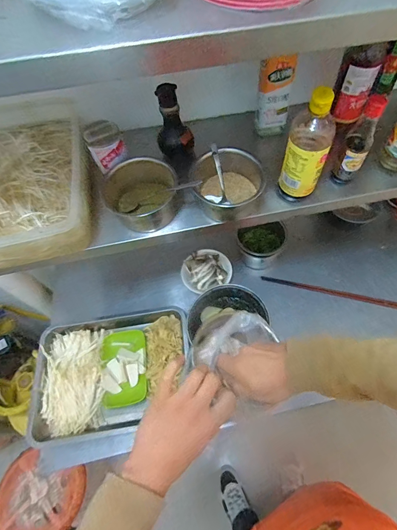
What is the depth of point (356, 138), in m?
0.531
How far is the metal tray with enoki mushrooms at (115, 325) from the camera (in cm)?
81.0
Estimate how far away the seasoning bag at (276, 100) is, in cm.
60.3
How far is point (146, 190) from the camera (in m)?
0.530
